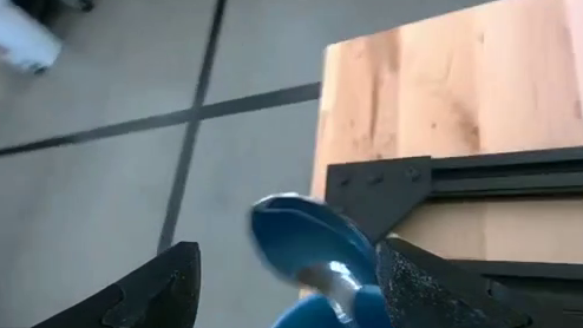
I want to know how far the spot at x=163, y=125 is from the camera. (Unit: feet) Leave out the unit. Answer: 5.8
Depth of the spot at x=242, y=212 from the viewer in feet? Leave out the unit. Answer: 4.4
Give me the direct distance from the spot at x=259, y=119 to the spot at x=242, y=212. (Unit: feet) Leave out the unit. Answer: 1.2
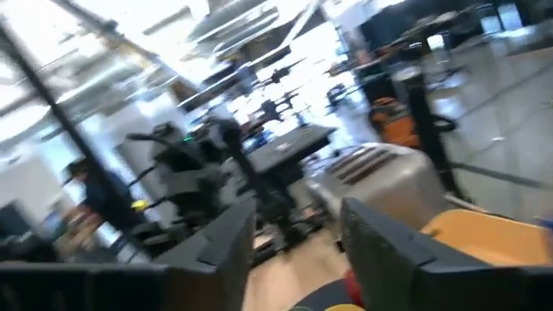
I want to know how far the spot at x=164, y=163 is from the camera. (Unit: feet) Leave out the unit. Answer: 1.4
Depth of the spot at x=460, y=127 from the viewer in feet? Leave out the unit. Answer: 9.5
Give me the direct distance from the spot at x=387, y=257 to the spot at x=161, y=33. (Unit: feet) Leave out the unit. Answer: 15.4
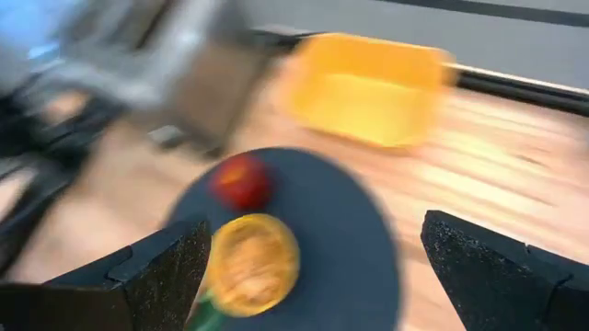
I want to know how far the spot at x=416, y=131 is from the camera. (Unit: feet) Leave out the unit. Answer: 1.4
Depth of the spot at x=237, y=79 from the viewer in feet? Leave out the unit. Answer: 1.6
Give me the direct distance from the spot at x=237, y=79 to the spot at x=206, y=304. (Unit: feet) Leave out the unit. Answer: 1.1
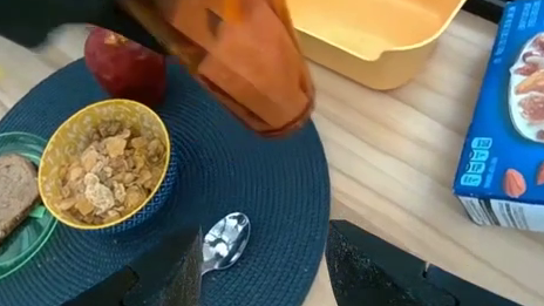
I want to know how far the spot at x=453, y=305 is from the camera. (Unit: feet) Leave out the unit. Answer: 0.2
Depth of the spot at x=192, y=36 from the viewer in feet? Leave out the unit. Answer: 0.7
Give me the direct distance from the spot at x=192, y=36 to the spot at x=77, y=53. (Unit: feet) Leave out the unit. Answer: 1.0
